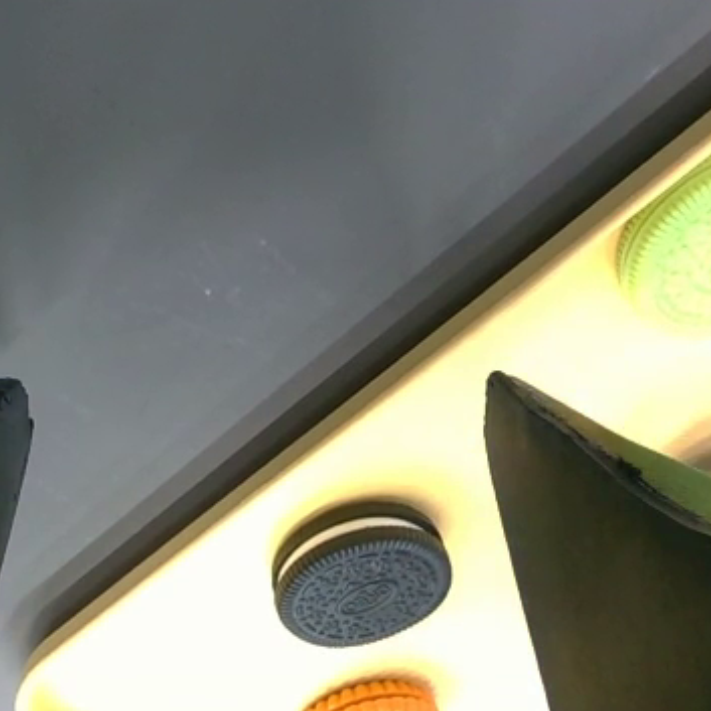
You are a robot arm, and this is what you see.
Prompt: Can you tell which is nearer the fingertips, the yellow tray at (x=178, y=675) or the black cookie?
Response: The black cookie.

